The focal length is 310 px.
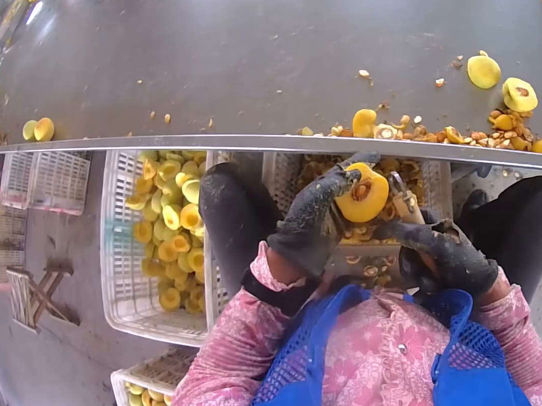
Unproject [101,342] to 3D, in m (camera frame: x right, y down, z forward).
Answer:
(-0.752, 0.572, 1.080)

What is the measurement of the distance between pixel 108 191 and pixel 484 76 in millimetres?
881

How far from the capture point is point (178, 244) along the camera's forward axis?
79.8 centimetres

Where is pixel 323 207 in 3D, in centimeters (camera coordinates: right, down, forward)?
(5.4, 0.4, 31.6)

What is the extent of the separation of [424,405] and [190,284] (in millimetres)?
766

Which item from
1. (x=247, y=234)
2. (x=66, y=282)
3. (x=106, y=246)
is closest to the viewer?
(x=247, y=234)

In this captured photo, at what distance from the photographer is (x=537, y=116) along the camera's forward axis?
353 mm

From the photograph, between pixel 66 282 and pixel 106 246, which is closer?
pixel 106 246

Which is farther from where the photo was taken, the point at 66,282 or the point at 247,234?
the point at 66,282

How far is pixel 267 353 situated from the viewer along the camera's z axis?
13.14 inches

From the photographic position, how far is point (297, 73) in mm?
482

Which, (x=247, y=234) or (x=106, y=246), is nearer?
(x=247, y=234)

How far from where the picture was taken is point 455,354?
0.220 meters

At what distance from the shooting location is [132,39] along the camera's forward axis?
0.616 m

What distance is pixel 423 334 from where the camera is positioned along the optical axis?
0.267 meters

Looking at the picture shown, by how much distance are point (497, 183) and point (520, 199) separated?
0.427 meters

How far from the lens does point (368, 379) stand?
8.59 inches

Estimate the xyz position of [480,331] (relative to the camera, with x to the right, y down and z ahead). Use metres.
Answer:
(0.199, 0.134, 0.238)

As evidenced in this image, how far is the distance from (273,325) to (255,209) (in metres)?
0.180

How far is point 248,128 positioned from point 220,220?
0.156 meters

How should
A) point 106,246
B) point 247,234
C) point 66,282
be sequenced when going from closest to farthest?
point 247,234 < point 106,246 < point 66,282

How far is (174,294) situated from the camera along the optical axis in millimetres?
854

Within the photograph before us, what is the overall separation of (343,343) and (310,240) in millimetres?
111
